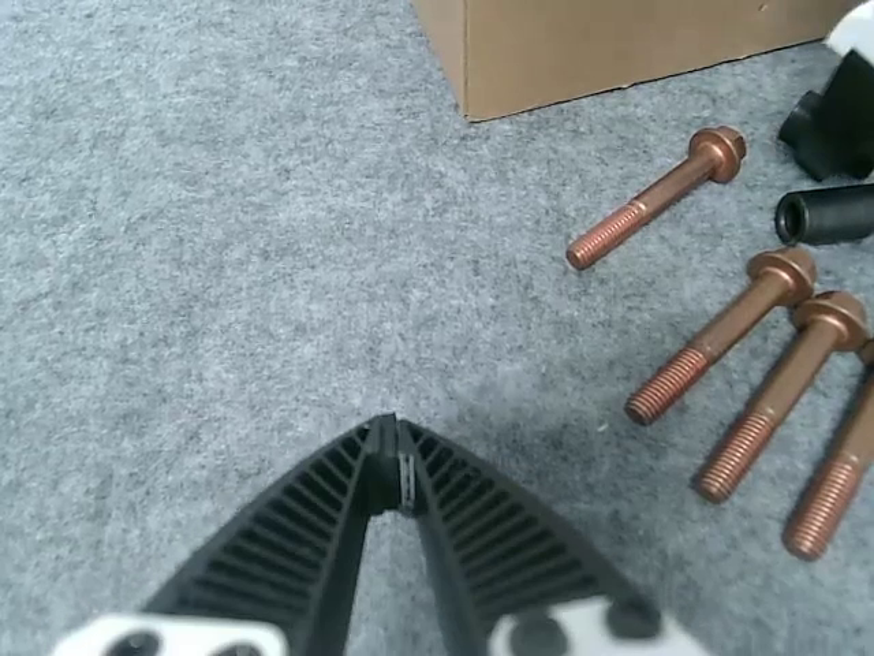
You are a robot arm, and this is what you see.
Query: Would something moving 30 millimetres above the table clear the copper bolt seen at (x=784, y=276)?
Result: yes
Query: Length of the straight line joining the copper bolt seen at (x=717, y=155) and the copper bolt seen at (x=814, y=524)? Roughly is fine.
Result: 124 millimetres
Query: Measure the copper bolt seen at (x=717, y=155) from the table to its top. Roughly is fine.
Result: 18 millimetres
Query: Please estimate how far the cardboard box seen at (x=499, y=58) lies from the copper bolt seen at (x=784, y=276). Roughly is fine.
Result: 121 millimetres
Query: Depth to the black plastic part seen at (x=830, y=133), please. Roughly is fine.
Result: 205 millimetres
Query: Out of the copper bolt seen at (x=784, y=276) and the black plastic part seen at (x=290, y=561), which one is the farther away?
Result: the copper bolt
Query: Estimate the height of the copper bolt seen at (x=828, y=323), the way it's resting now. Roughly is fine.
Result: 17 millimetres
